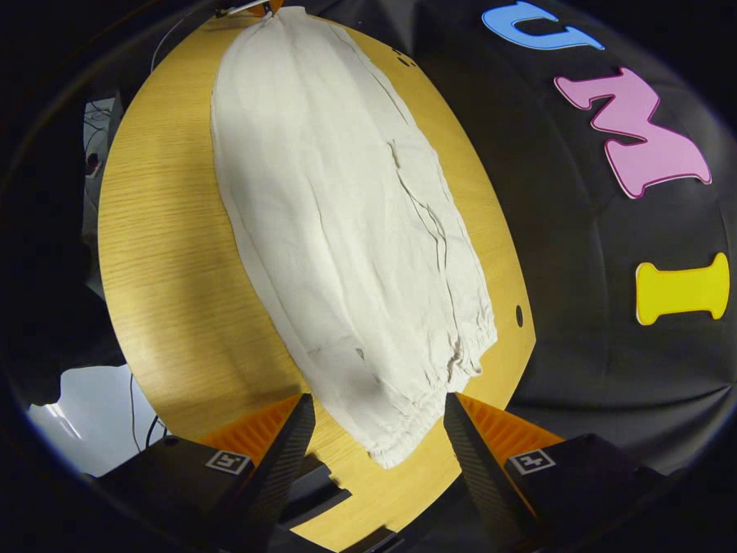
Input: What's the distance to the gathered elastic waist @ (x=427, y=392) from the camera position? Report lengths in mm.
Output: 229 millimetres
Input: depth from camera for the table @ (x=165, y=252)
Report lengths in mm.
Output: 122 millimetres
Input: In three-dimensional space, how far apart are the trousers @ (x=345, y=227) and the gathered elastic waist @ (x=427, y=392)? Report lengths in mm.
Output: 189 millimetres
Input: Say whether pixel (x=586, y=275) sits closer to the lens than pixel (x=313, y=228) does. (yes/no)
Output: no
